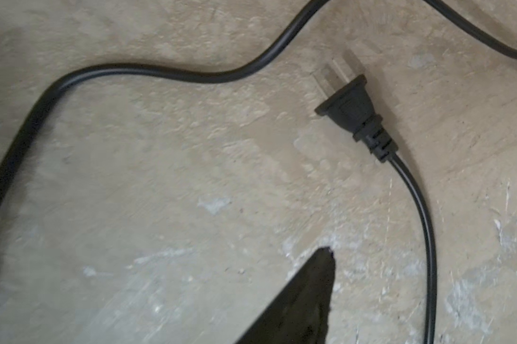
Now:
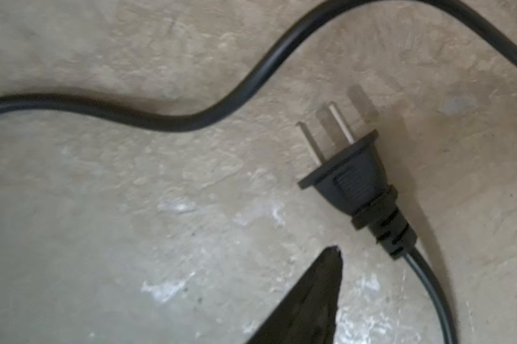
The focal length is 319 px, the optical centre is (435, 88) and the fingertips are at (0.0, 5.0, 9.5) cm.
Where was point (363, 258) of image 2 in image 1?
[361, 172]
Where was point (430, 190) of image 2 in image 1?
[405, 121]
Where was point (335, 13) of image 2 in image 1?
out of view
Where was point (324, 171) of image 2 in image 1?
[332, 101]
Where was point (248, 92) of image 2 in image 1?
[271, 54]
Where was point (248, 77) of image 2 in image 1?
[271, 46]
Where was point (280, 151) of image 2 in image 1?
[296, 98]
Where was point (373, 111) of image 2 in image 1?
[361, 67]
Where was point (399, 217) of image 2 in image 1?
[385, 133]
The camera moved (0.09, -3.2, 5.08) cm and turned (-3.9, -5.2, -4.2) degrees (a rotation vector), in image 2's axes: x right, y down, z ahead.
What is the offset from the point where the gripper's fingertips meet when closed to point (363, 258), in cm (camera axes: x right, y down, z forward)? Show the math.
Match in image 1: (361, 172)
Lens distortion: small
With the camera's turn undone = (361, 172) rotated by (3.9, 5.2, 4.2) degrees = (387, 144)
Disparity in y = 144 − 258 = -114 px
Pixels from centre = 144 − 88 = 56 px
Depth = (focal length × move down − pixels from centre × move ahead) ÷ disparity = (319 × (-3.2) − 56 × 5.08) ÷ (-114) = (-1020.8 − 284.48) ÷ (-114) = -1305.28 ÷ (-114) = 11.4 cm
Right of the camera ≈ -2.6 cm
Down from the camera ≈ 5.7 cm
Offset = (right, down, depth) − fingertips = (-2.6, 5.7, 11.4) − (0.0, 5.0, 9.5) = (-2.6, 0.7, 1.9) cm
Between the fingers? maybe
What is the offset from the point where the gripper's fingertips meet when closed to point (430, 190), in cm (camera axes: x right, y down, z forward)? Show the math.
Match in image 1: (405, 121)
Lens distortion: small
With the camera's turn undone = (405, 121) rotated by (3.9, 5.2, 4.2) degrees = (433, 98)
Disparity in y = 98 − 190 = -92 px
Pixels from centre = 98 − 88 = 10 px
Depth = (focal length × move down − pixels from centre × move ahead) ÷ disparity = (319 × (-3.2) − 10 × 5.08) ÷ (-92) = (-1020.8 − 50.8) ÷ (-92) = -1071.6 ÷ (-92) = 11.6 cm
Right of the camera ≈ -0.2 cm
Down from the camera ≈ 3.5 cm
Offset = (right, down, depth) − fingertips = (-0.2, 3.5, 11.6) − (0.0, 5.0, 9.5) = (-0.2, -1.5, 2.1) cm
Between the fingers? no
